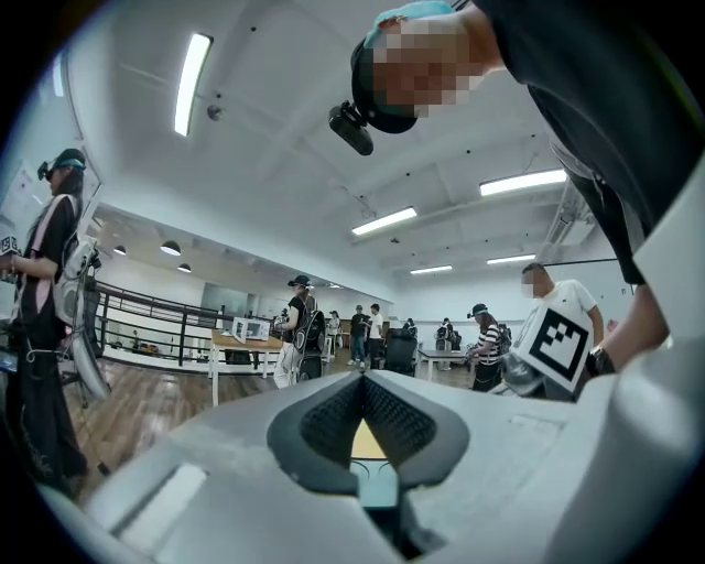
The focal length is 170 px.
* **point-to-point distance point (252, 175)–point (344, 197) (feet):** 5.7
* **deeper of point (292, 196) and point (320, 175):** point (292, 196)
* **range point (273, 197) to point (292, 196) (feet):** 1.2
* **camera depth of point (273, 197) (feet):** 9.1
